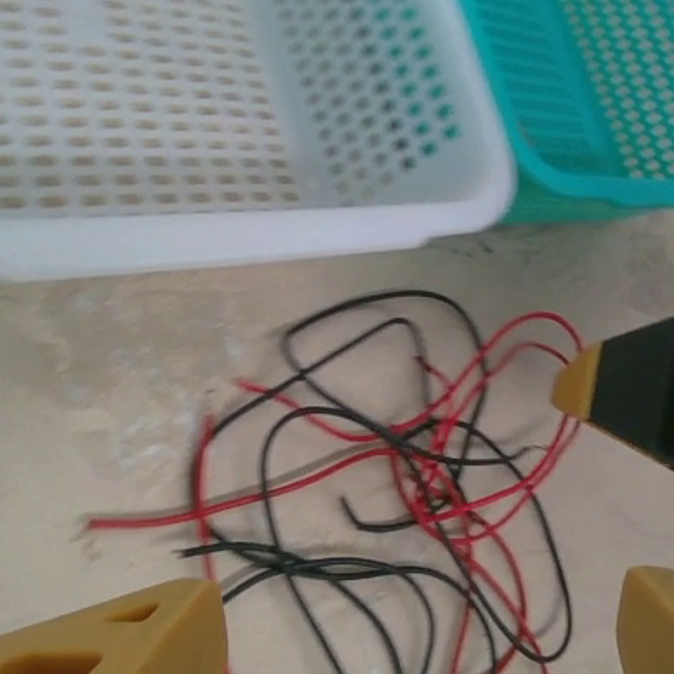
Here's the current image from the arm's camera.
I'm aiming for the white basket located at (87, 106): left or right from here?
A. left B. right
A.
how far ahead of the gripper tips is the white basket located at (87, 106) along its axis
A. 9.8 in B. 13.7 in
A.
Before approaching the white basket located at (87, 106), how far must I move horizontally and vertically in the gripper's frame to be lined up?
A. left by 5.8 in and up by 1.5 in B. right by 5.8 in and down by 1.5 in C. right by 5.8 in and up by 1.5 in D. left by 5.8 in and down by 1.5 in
A.
